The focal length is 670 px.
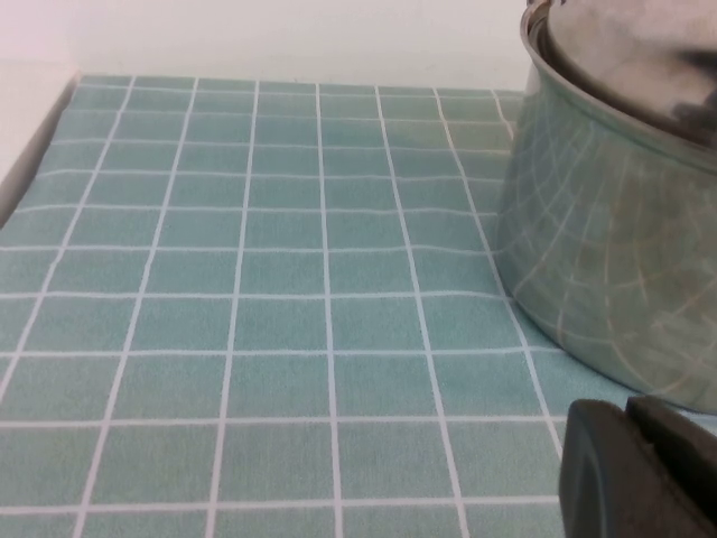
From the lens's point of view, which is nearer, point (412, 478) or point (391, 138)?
point (412, 478)

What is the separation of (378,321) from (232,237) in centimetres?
11.1

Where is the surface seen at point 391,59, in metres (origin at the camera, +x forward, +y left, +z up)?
(0.588, -0.032, 0.189)

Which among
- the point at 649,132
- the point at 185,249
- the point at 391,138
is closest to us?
the point at 649,132

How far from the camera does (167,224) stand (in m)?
0.416

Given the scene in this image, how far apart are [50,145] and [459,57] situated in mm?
338

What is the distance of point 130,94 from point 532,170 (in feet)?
1.184

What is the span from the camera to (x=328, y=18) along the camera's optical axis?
56.3cm

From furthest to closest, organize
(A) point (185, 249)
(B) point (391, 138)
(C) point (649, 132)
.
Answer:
(B) point (391, 138) > (A) point (185, 249) > (C) point (649, 132)

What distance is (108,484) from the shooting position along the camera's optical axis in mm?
277

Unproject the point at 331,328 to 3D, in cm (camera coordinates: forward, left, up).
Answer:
(35.4, 1.2, -2.7)

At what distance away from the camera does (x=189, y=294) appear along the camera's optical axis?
0.368m

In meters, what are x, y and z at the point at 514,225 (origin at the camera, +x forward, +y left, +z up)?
(0.353, -0.084, 0.027)

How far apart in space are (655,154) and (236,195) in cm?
26.9

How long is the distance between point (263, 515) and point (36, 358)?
0.462 ft

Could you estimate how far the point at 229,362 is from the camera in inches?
13.06

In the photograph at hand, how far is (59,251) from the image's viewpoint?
390 millimetres

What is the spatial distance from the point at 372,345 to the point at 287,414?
0.061 metres

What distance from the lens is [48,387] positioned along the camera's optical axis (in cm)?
31.4

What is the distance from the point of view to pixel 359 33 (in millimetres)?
572

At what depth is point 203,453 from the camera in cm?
29.1

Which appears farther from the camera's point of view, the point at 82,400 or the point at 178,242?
the point at 178,242
